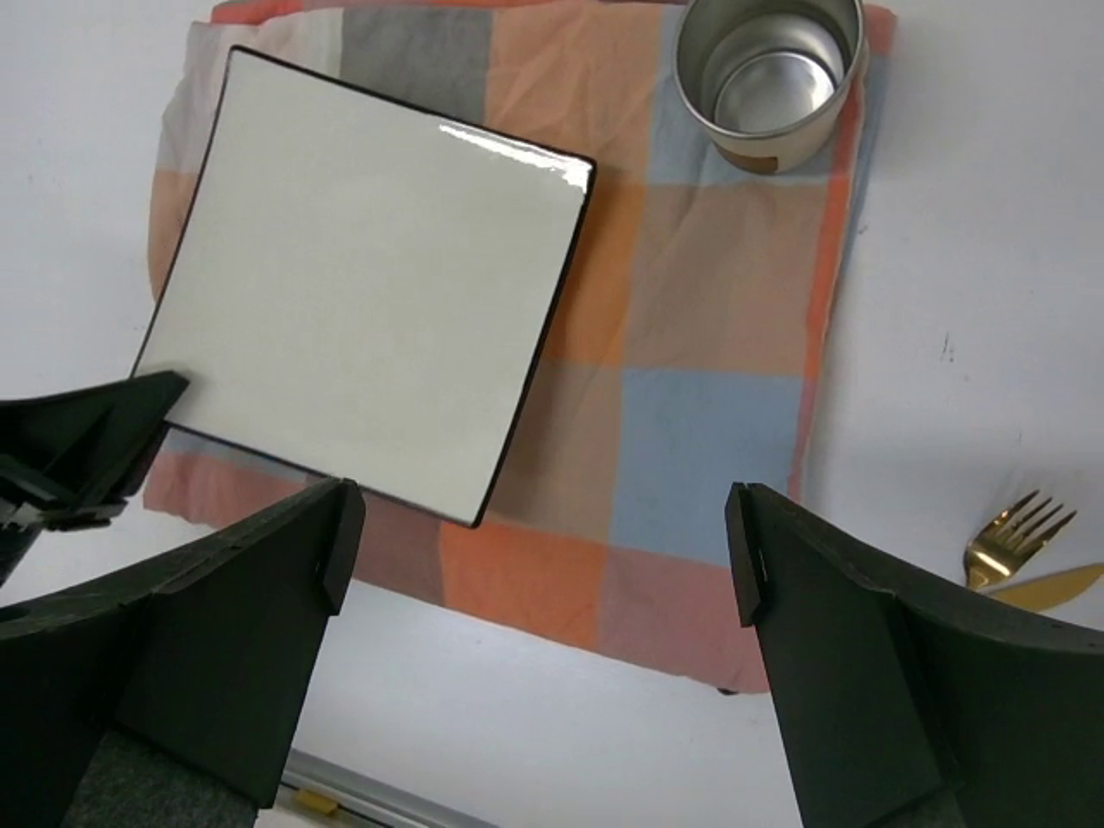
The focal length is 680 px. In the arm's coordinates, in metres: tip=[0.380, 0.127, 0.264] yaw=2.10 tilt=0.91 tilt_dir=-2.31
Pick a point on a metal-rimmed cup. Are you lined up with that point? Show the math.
Metal-rimmed cup: pixel (768, 69)
Where the gripper would land if lowered straight down: (719, 438)
Gap right in the image ≈ 0.025 m
Gap up in the image ≈ 0.196 m
Image right, in the arm's axes = (cos(yaw), sin(yaw)) = (cos(2.10), sin(2.10)) = (-0.505, 0.863)
Image up, in the arm's axes = (-sin(yaw), cos(yaw)) = (-0.863, -0.505)
Move = gap right × image right + gap up × image up = 0.025 × (-0.505, 0.863) + 0.196 × (-0.863, -0.505) = (-0.182, -0.077) m
Goal = tip + move = (0.380, 0.127) + (-0.182, -0.077) = (0.198, 0.050) m
Distance to move = √((-0.182)² + (-0.077)²) = 0.198 m
Lined up (within 0.02 m)? 0.198 ≥ 0.02, so no
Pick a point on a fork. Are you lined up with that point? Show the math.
Fork: pixel (1013, 535)
Where the gripper would land if lowered straight down: (719, 438)
Gap right in the image ≈ 0.141 m
Gap up in the image ≈ -0.046 m
Image right, in the arm's axes = (cos(yaw), sin(yaw)) = (cos(2.10), sin(2.10)) = (-0.505, 0.863)
Image up, in the arm's axes = (-sin(yaw), cos(yaw)) = (-0.863, -0.505)
Move = gap right × image right + gap up × image up = 0.141 × (-0.505, 0.863) + (-0.046) × (-0.863, -0.505) = (-0.032, 0.145) m
Goal = tip + move = (0.380, 0.127) + (-0.032, 0.145) = (0.348, 0.272) m
Distance to move = √((-0.032)² + 0.145²) = 0.148 m
Lined up (within 0.02 m)? 0.148 ≥ 0.02, so no
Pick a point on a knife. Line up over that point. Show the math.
Knife: pixel (1041, 594)
Where the gripper would land if lowered straight down: (719, 438)
Gap right in the image ≈ 0.153 m
Gap up in the image ≈ -0.075 m
Image right, in the arm's axes = (cos(yaw), sin(yaw)) = (cos(2.10), sin(2.10)) = (-0.505, 0.863)
Image up, in the arm's axes = (-sin(yaw), cos(yaw)) = (-0.863, -0.505)
Move = gap right × image right + gap up × image up = 0.153 × (-0.505, 0.863) + (-0.075) × (-0.863, -0.505) = (-0.013, 0.170) m
Goal = tip + move = (0.380, 0.127) + (-0.013, 0.170) = (0.367, 0.297) m
Distance to move = √((-0.013)² + 0.170²) = 0.170 m
Lined up before moving (within 0.02 m)? 0.170 ≥ 0.02, so no
